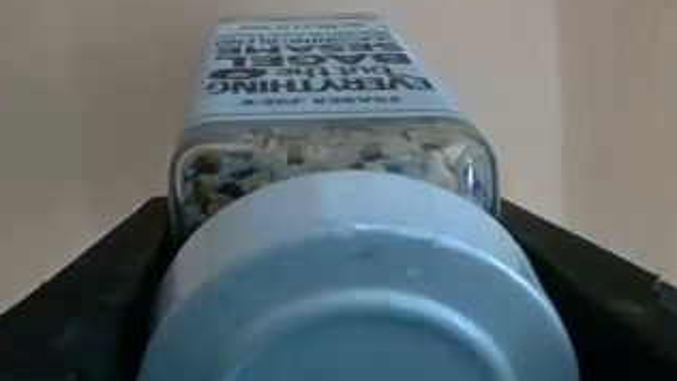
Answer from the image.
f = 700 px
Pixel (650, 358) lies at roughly 6.7 centimeters from the camera.
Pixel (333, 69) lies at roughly 10.4 centimeters from the camera.
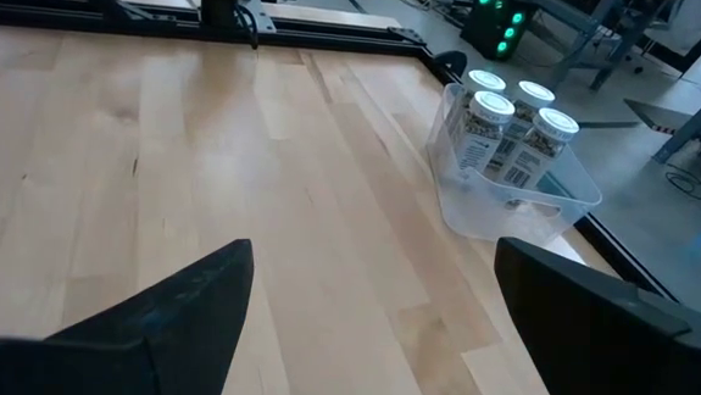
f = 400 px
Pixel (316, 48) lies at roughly 67.5 centimeters from the camera.
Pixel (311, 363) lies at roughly 28.7 centimeters from the camera.
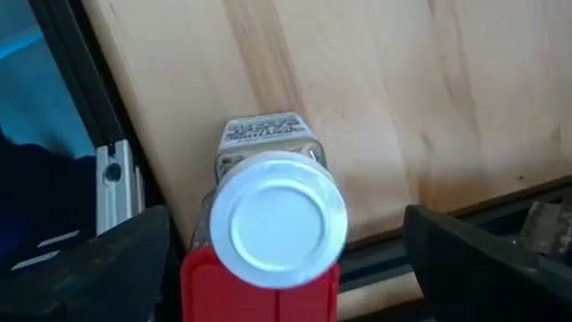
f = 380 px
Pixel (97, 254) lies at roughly 7.1 centimeters from the camera.
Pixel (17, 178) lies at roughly 23.2 centimeters from the camera.
